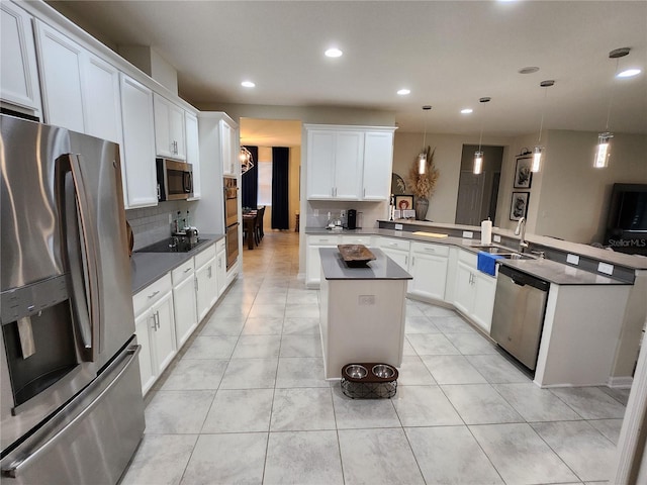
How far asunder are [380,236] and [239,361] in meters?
2.60

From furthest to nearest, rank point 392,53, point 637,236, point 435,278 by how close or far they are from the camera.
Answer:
point 637,236
point 435,278
point 392,53

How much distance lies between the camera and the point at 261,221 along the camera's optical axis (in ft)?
28.5

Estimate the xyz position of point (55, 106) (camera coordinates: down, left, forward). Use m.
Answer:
(-0.73, 1.44, 1.62)

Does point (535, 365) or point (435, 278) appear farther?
point (435, 278)

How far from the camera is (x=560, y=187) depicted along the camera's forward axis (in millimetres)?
5941

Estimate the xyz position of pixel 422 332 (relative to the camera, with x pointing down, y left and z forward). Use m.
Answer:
(0.98, -1.07, 3.27)

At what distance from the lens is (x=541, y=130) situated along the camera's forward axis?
5.73m

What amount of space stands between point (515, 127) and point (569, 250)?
13.0ft

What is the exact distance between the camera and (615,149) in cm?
588

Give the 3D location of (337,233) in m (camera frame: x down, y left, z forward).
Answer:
(-0.13, -0.20, 4.43)

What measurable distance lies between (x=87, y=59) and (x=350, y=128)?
3.26 metres

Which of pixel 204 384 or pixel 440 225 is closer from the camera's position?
pixel 204 384

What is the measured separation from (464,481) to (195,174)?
12.5 ft

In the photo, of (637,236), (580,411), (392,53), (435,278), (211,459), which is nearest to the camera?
(211,459)

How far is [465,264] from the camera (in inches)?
139

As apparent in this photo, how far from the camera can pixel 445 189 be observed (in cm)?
679

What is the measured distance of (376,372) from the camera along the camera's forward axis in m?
2.31

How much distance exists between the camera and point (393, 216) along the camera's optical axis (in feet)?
16.6

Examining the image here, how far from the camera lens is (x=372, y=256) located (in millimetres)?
2592

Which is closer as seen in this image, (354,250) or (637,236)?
(354,250)

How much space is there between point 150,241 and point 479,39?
3535 millimetres

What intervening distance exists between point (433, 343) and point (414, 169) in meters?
4.55
